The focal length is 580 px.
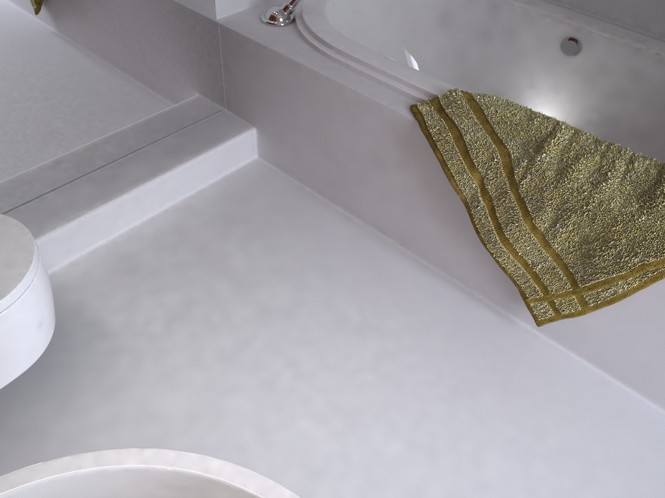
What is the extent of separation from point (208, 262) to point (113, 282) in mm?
275

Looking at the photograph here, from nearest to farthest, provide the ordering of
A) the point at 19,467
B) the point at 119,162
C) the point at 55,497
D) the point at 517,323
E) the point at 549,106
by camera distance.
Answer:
the point at 55,497
the point at 19,467
the point at 517,323
the point at 119,162
the point at 549,106

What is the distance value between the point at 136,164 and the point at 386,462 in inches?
47.0

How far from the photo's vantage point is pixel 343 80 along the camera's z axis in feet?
5.42

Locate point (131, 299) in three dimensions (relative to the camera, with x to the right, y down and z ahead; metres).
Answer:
(-0.56, 0.14, 1.62)

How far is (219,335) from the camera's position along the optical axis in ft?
5.08

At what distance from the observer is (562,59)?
204 cm

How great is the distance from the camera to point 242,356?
1504 mm

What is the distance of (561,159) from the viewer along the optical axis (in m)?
1.36

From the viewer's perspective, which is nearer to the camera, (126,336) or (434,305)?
(126,336)

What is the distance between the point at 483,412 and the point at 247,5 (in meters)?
1.50

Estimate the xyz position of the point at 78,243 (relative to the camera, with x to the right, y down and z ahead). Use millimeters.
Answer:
(-750, -16, 1702)

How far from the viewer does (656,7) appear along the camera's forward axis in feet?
6.37

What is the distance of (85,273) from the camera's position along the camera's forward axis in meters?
1.68

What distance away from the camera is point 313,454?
133 centimetres

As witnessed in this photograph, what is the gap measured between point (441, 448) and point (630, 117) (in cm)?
135

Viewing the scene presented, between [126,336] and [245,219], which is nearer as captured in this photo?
[126,336]

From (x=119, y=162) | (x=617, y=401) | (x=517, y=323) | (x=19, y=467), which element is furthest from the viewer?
(x=119, y=162)

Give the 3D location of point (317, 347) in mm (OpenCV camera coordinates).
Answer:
(-39, 264, 1538)

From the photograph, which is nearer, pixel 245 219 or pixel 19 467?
pixel 19 467

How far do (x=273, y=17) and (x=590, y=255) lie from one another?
4.04 ft

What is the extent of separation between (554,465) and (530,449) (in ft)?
0.20

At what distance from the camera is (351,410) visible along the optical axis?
1.41 m
